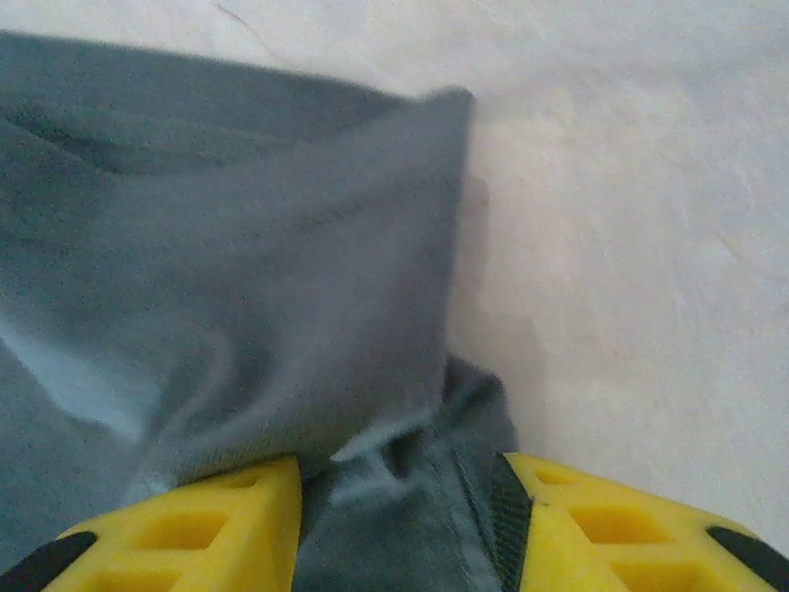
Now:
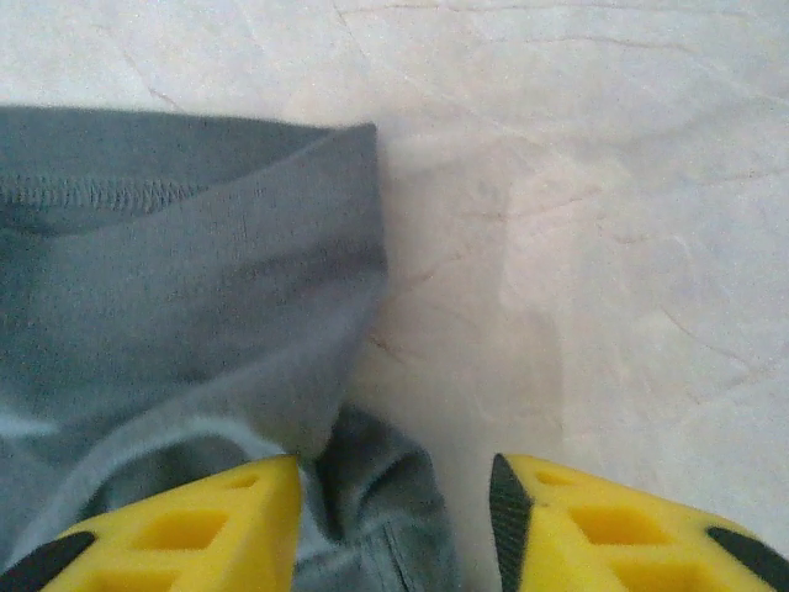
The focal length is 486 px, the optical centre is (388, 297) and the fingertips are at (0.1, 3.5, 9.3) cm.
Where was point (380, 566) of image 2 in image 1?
[445, 487]
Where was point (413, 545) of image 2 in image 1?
[479, 462]
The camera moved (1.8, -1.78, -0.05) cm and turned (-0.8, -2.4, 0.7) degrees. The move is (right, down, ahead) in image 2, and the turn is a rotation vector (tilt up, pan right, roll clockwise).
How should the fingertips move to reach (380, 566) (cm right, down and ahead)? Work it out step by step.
Match in image 1: (445, 487)
Lens distortion: small
With the camera's turn undone = (445, 487) rotated by (0.8, 2.4, -0.7) degrees = (468, 479)
Shift in x = 468 - 380 = 88 px
Pixels from centre = 468 - 388 = 80 px
Depth = (focal length * move right - pixels from centre * move ahead) / shift = (486 * 1.8 - 80 * (-0.05)) / 88 = (874.8 - (-4)) / 88 = 878.8 / 88 = 10.0 cm
Right of the camera = (x - centre x) * depth / focal length = (380 - 388) * 10.0 / 486 = -0.2 cm
Down from the camera = (y - centre y) * depth / focal length = (566 - 297) * 10.0 / 486 = 5.5 cm
Offset = (right, down, depth) - fingertips = (-0.2, 5.5, 10.0) - (0.1, 3.5, 9.3) = (-0.3, 2.0, 0.7) cm
Is that point where the fingertips would close? no
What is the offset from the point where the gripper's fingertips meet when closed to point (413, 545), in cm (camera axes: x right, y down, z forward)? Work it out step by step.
Match in image 1: (479, 462)
Lens distortion: small
With the camera's turn undone = (479, 462) rotated by (0.8, 2.4, -0.7) degrees = (502, 455)
Shift in y = 455 - 545 = -90 px
Pixels from centre = 455 - 297 = 158 px
Depth = (focal length * move down - pixels from centre * move ahead) / shift = (486 * (-1.78) - 158 * (-0.05)) / (-90) = (-865.08 - (-7.9)) / (-90) = -857.18 / (-90) = 9.5 cm
Right of the camera = (x - centre x) * depth / focal length = (413 - 388) * 9.5 / 486 = 0.5 cm
Down from the camera = (y - centre y) * depth / focal length = (545 - 297) * 9.5 / 486 = 4.8 cm
Offset = (right, down, depth) - fingertips = (0.5, 4.8, 9.5) - (0.1, 3.5, 9.3) = (0.4, 1.3, 0.2) cm
Is that point where the fingertips would close? maybe
